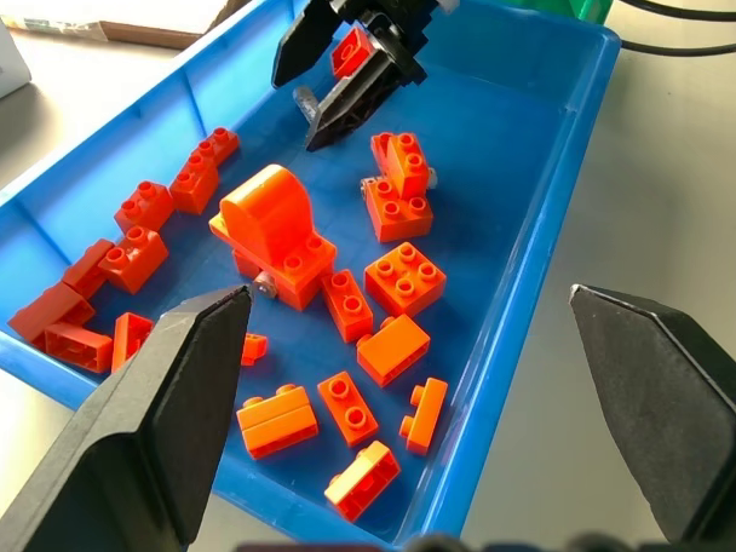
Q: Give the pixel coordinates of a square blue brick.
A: I can't find the square blue brick in this picture.
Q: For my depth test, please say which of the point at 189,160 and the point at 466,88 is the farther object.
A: the point at 466,88
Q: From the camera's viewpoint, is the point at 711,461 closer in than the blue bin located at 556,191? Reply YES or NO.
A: YES
